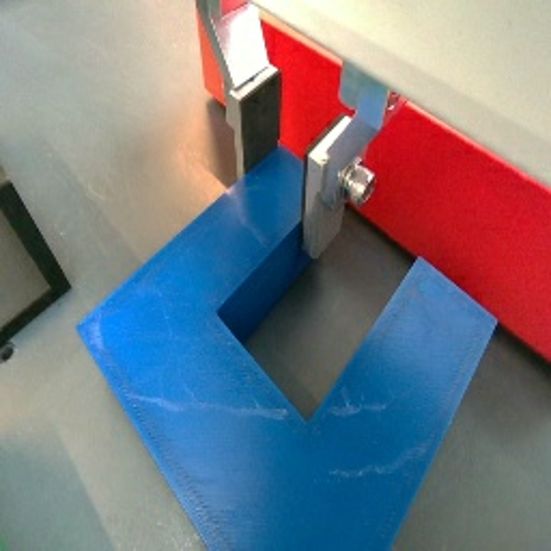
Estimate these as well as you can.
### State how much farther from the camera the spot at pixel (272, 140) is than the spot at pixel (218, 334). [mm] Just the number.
43

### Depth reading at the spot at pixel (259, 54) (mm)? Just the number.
136

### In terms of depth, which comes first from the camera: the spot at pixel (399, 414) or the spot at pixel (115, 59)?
spot at pixel (399, 414)

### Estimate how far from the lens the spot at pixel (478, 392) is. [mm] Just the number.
132

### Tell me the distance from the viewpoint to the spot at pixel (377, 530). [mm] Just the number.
88

